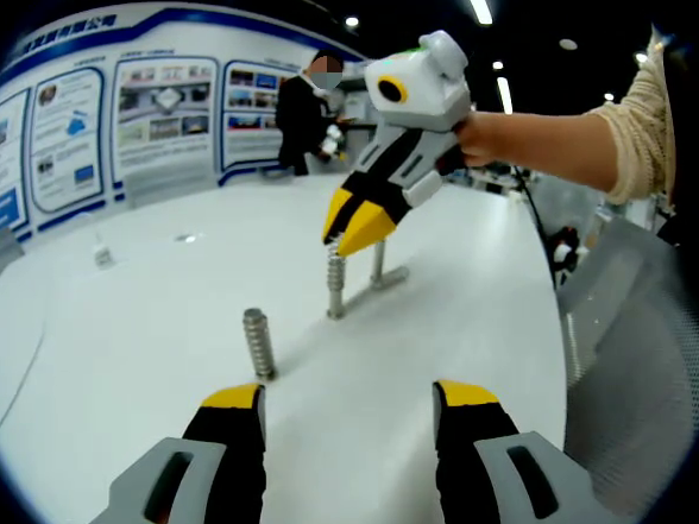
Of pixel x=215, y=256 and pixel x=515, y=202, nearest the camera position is pixel x=215, y=256.
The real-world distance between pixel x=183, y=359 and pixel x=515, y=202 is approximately 1229mm.
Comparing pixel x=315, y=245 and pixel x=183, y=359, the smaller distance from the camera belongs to pixel x=183, y=359.
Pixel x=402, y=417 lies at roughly 139mm from the camera.
